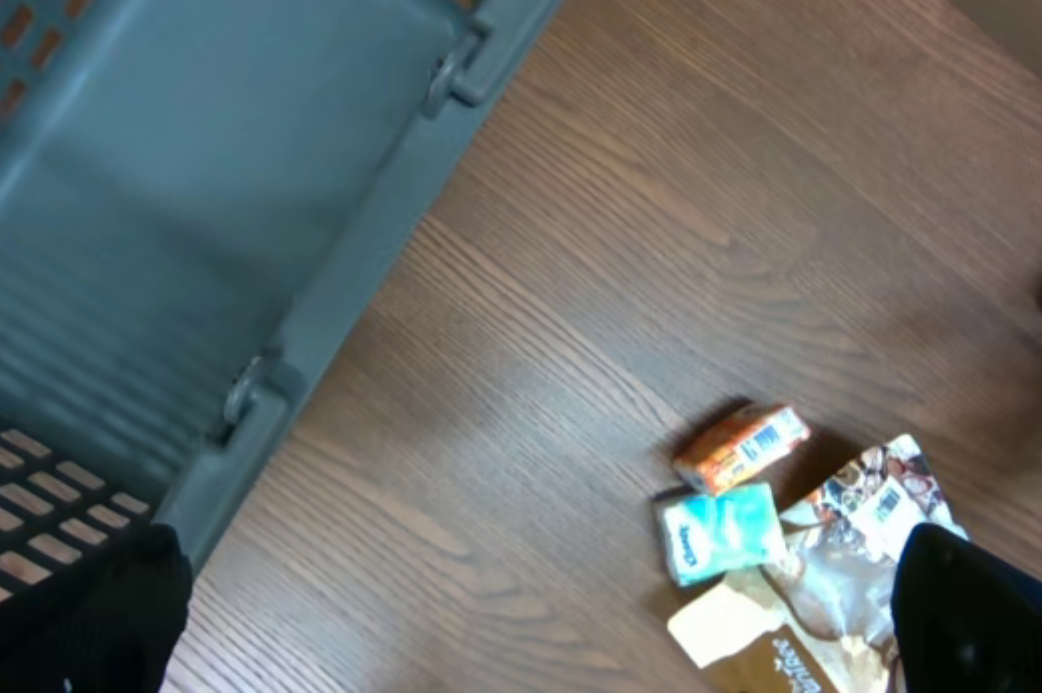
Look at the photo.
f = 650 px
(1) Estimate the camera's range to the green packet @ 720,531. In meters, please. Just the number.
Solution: 0.425
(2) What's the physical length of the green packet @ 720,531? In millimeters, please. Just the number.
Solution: 76
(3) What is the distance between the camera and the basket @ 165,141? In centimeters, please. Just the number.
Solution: 40.7
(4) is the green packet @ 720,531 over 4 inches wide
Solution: No
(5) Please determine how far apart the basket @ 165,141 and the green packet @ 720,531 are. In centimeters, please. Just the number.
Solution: 43.5
